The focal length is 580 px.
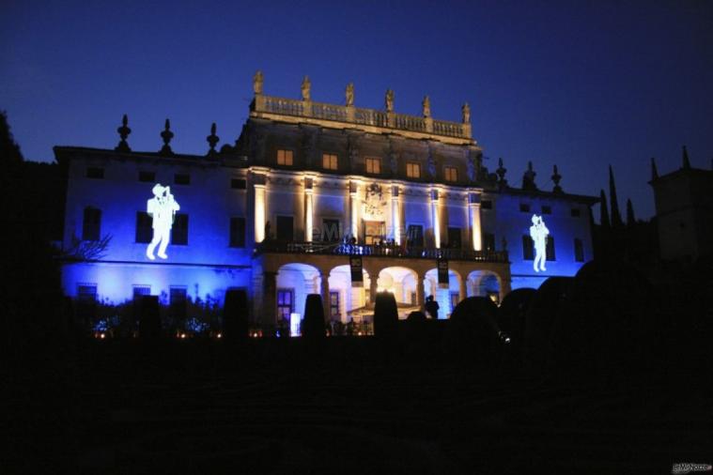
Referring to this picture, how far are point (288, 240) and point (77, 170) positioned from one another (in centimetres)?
1359

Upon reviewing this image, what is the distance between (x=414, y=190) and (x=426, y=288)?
7180 mm

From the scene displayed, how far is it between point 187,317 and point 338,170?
14095 millimetres

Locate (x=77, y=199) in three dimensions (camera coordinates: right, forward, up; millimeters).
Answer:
(-16903, 34938, 2305)

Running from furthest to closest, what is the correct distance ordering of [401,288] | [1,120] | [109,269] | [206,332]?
1. [401,288]
2. [109,269]
3. [206,332]
4. [1,120]

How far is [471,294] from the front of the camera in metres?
42.6

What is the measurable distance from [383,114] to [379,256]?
11.9 m

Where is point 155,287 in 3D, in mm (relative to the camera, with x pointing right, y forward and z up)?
(-12299, 35281, -3075)

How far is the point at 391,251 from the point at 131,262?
16026 mm

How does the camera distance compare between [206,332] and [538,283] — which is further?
[538,283]

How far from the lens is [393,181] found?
40906mm

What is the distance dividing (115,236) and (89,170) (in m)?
4.43

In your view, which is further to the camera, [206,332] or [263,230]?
[263,230]

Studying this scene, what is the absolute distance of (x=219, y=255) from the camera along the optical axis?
36812 mm

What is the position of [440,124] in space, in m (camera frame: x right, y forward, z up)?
(6.42, 44.25, 8.69)

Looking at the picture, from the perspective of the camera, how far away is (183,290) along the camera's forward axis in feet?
117

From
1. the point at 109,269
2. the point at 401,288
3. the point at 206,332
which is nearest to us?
the point at 206,332

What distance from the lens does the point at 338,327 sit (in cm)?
3366

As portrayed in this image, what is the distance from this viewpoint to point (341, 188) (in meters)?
40.1

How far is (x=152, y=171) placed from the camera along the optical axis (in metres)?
36.8

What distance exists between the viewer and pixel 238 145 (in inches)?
1618

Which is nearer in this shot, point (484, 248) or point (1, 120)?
point (1, 120)

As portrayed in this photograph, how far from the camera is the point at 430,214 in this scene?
4200 cm
